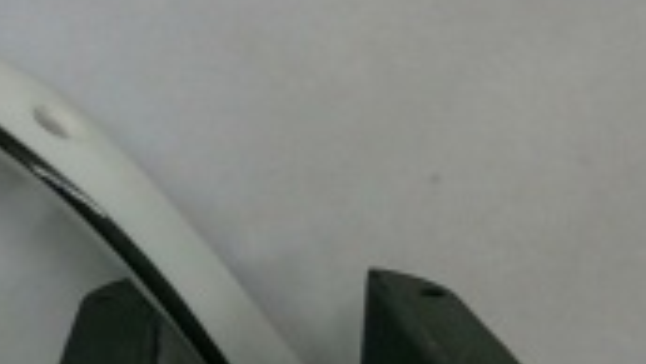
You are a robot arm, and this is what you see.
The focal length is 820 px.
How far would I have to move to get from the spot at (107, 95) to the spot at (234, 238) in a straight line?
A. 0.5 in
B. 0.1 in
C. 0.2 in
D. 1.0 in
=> D
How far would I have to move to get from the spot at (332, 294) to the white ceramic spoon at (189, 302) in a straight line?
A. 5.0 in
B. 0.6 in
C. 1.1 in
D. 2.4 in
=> C
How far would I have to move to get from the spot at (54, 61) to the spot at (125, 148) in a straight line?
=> 0.6 in
